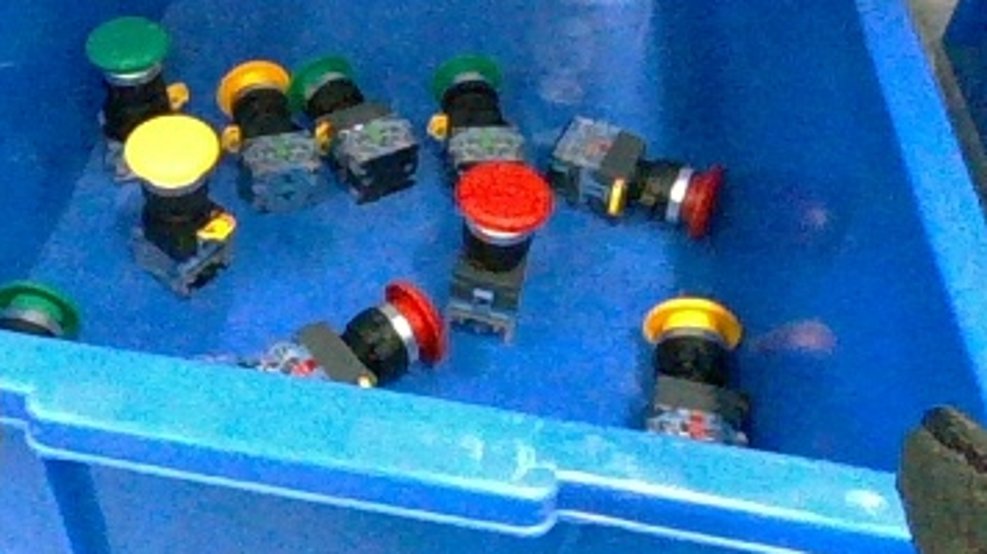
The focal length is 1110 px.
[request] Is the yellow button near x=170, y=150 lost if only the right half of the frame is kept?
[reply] Yes
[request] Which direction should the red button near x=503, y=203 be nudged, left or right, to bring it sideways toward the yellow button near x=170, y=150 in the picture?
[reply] Left
